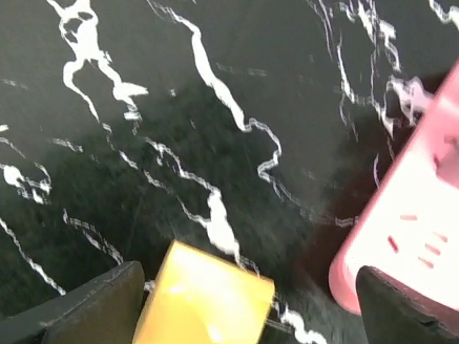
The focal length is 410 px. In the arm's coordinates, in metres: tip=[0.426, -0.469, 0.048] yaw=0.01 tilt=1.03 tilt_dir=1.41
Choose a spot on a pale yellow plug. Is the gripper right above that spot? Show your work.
Pale yellow plug: at (206, 309)
Where the gripper would land: (247, 278)
Offset right in the picture ≈ -0.015 m
Offset up in the picture ≈ -0.012 m
Picture right, in the arm's axes = (cos(yaw), sin(yaw)) = (cos(0.01), sin(0.01)) = (1.000, 0.010)
Picture up, in the arm's axes = (-sin(yaw), cos(yaw)) = (-0.010, 1.000)
Move = offset right * picture right + offset up * picture up = -0.015 * (1.000, 0.010) + (-0.012) * (-0.010, 1.000) = (-0.015, -0.012) m
Target = tip + move = (0.426, -0.469) + (-0.015, -0.012) = (0.411, -0.481) m
Distance to move = sqrt((-0.015)^2 + (-0.012)^2) = 0.019 m
Lined up (within 0.02 m)? 0.019 < 0.02, so yes
